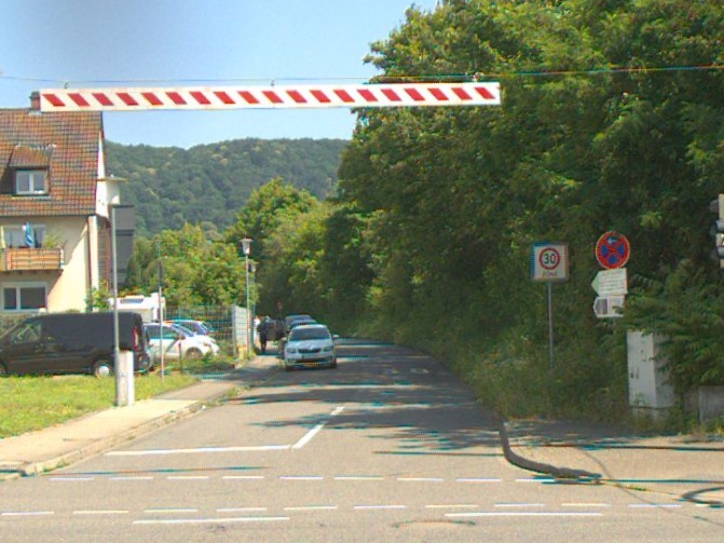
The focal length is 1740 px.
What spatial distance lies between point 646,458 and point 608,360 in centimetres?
664

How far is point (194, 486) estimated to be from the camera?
20.0 meters

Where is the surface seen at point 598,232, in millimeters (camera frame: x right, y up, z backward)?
(3981, 624, -29260)

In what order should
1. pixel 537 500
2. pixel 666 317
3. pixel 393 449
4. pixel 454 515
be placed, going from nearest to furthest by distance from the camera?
pixel 454 515 < pixel 537 500 < pixel 393 449 < pixel 666 317

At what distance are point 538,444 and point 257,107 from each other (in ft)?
19.3

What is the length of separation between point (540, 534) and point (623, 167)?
48.1ft

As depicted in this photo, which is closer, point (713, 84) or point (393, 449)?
point (393, 449)

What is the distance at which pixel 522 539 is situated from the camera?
1361cm

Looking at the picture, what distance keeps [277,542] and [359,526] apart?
4.92 ft

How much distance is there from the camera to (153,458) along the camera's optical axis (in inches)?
948

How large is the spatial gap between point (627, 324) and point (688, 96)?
425 cm

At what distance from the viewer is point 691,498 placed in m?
18.4

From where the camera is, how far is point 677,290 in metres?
29.1

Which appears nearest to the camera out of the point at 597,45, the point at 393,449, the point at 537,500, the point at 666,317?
the point at 537,500

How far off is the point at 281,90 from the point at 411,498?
17.0ft

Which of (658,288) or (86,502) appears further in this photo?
(658,288)

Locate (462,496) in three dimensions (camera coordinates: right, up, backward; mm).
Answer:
(1072, -2281, -18497)

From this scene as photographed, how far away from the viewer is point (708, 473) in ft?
65.4

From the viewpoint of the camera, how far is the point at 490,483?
20046 millimetres

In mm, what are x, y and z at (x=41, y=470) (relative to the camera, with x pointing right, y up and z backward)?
(-4081, -2416, -22221)

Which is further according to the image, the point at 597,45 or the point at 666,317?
the point at 597,45

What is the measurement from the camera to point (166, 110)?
20.6 metres

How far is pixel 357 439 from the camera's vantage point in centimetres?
2585
